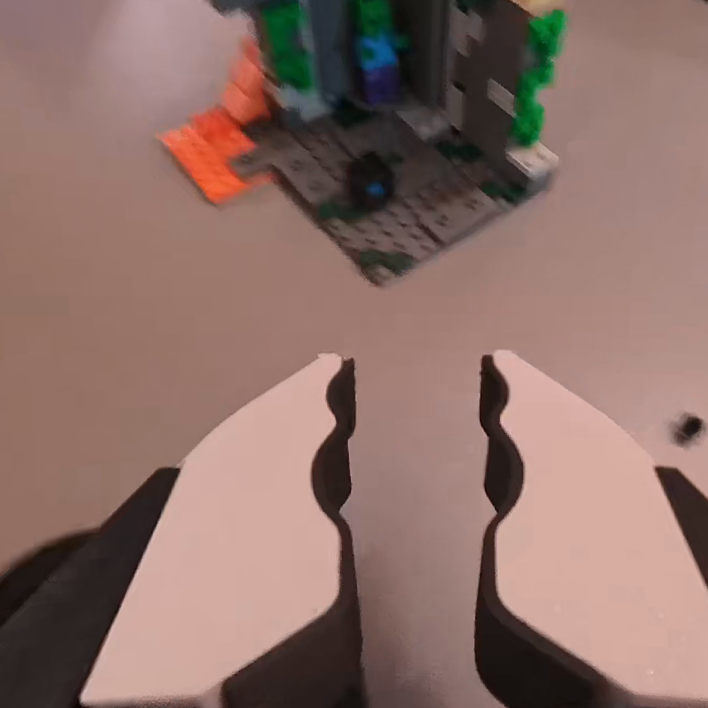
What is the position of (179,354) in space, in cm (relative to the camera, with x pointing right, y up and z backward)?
(-6.5, -0.2, -24.1)

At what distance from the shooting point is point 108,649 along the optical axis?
6.8 centimetres

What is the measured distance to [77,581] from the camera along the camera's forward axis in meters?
0.08

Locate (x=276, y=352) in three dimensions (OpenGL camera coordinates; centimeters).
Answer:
(-2.8, -0.2, -23.8)

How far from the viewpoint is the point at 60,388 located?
0.777 ft

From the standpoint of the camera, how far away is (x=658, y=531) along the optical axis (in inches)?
3.00

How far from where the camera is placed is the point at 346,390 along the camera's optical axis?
125 millimetres

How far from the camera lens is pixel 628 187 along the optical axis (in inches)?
10.68

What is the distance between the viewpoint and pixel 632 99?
0.996ft

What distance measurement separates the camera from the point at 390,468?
0.21 metres

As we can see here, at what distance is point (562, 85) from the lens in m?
0.31
